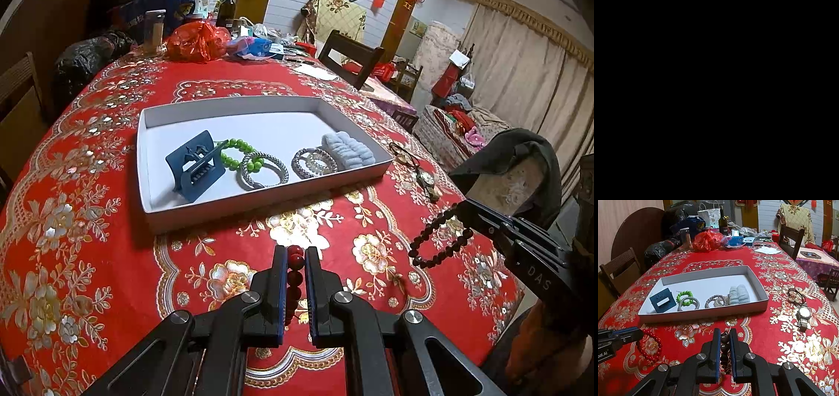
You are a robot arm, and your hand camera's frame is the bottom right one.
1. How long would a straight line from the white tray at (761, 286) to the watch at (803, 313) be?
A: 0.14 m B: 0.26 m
A
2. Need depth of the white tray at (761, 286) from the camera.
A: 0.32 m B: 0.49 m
A
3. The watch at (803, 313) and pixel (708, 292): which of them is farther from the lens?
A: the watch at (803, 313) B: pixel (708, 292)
B
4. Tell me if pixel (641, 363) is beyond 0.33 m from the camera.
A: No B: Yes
A
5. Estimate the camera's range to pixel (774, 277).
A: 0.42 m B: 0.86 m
A
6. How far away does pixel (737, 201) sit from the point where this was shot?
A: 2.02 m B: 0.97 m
A
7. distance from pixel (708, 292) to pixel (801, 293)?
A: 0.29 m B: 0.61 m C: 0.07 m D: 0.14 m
A
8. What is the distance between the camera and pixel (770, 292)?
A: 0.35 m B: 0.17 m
A
